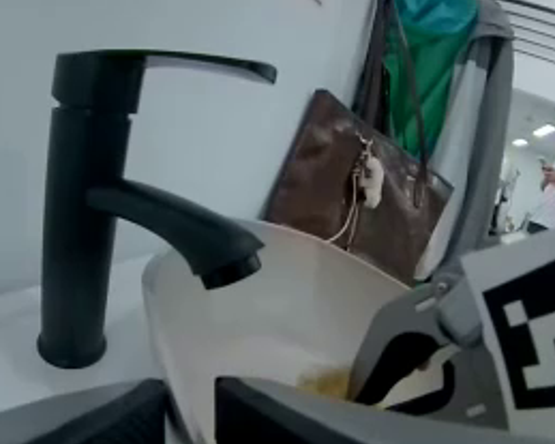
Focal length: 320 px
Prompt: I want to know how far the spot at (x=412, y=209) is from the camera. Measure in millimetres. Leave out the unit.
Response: 594

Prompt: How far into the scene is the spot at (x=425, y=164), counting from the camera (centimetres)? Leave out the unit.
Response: 61.7

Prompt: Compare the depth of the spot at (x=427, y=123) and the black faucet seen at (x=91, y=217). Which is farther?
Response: spot at (x=427, y=123)

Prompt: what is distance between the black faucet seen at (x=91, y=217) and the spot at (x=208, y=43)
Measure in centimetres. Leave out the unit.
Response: 25.5

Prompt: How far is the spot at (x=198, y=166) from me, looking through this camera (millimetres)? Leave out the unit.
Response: 360

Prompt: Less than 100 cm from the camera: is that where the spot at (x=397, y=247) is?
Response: yes

